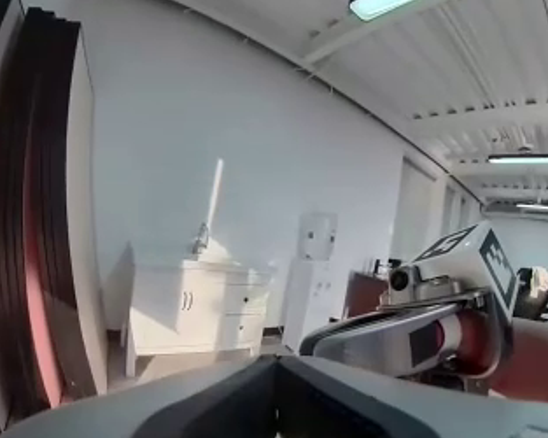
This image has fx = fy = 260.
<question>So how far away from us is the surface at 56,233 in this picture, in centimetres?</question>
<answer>Approximately 80.4 centimetres.</answer>
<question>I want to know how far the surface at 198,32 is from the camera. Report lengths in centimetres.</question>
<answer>It's about 187.3 centimetres away.</answer>
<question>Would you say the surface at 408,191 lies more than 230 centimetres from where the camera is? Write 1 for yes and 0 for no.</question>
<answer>1</answer>
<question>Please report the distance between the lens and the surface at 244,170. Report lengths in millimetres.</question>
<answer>Around 2189 millimetres.</answer>
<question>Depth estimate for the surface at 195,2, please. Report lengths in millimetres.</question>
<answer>The depth is 1711 millimetres.</answer>
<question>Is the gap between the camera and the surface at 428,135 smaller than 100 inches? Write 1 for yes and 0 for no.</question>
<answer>0</answer>
